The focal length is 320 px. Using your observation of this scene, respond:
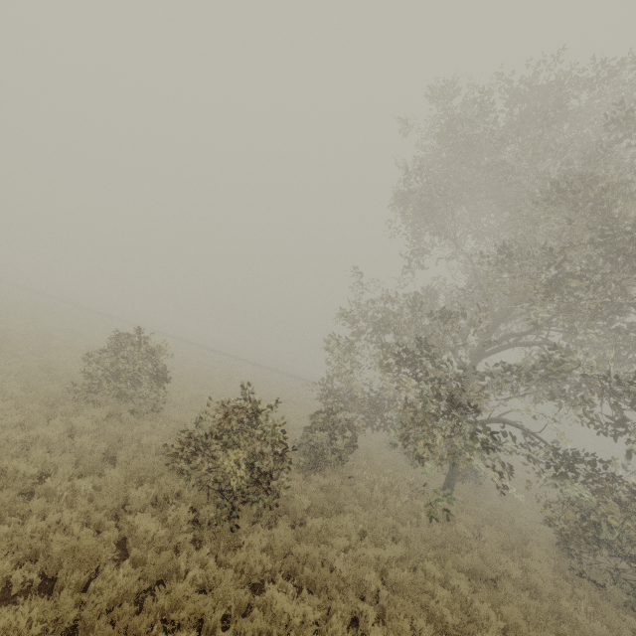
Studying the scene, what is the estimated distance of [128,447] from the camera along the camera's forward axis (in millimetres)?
9547

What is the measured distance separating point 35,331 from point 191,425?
1336 centimetres

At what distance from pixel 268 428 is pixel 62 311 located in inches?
1257

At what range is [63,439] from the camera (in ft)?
29.2

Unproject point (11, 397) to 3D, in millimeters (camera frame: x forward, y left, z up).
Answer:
(10023, 9663, -2522)

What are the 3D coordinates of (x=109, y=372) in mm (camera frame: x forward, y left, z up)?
(11344, 7427, -1932)

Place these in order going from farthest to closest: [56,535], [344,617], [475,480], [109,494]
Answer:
[475,480] → [109,494] → [344,617] → [56,535]

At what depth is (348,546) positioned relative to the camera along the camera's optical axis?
836 centimetres

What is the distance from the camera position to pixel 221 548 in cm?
668

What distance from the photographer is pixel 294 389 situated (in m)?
31.9

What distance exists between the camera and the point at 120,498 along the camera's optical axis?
6.92 metres

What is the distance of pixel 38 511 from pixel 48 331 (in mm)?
19135

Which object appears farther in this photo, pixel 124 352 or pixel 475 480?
pixel 475 480

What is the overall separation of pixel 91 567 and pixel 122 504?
2.31m

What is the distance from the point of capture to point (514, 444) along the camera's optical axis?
11.4 metres

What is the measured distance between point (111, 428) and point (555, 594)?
13927 mm

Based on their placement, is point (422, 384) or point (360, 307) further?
point (360, 307)

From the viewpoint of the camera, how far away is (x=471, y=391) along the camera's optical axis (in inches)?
342

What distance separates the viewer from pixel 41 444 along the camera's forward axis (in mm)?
8094

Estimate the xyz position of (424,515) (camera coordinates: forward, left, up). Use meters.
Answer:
(11.12, -3.74, -6.90)

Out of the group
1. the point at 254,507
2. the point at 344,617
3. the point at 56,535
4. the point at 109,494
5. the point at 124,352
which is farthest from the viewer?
the point at 124,352

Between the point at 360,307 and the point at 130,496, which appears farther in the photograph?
the point at 360,307

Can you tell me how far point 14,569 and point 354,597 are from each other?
19.2ft
